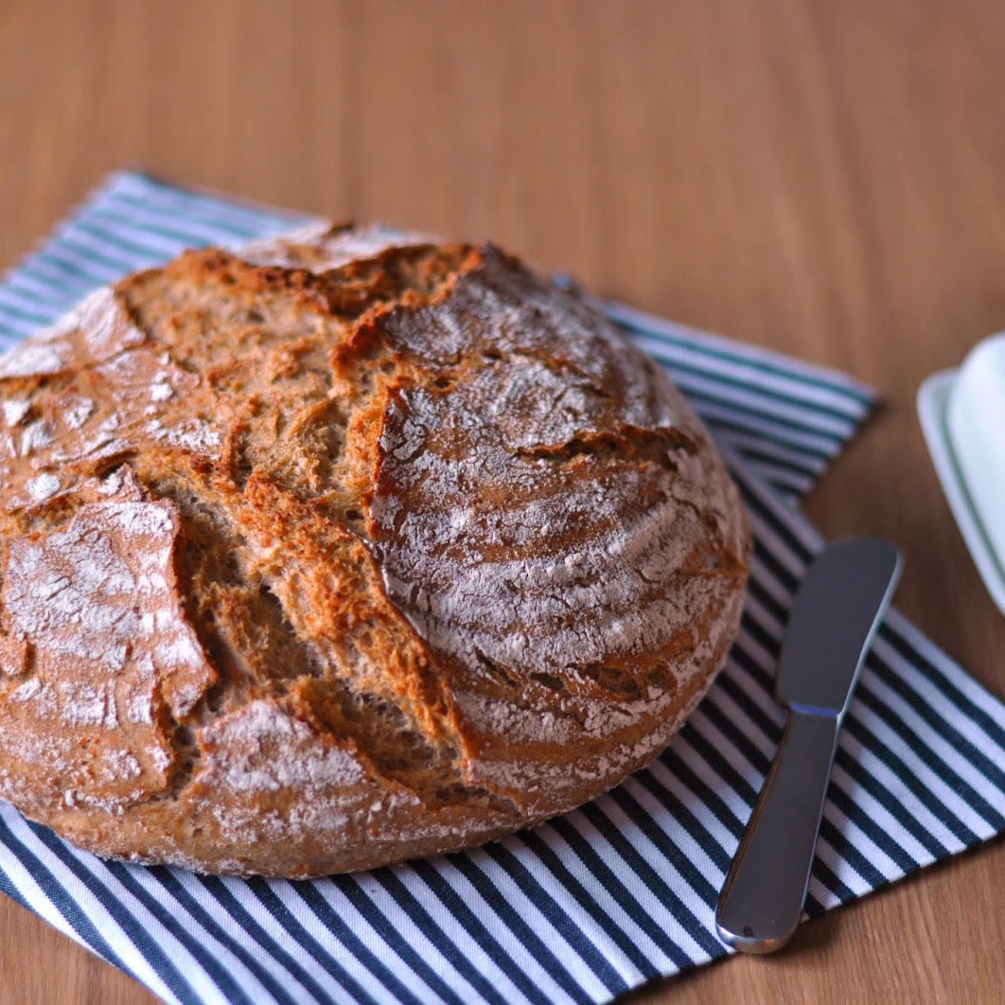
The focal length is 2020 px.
**Question:** Before I do anything, I need to know how wide the knife handle at <779, 840> is. Answer in cm.
**Answer:** 1.9 cm

**Question:** What's the distance from my viewpoint to the round loaf of bread at <310, 558> (cm)?
**Answer:** 53.5 cm

**Question:** Along the viewing direction, how far away is the knife handle at <779, 840> (cm)?
**Answer:** 55.9 cm

**Question:** What's the distance between the round loaf of bread at <310, 558> and the knife handle at <779, 840> (cm)?
**Answer:** 15.2 cm

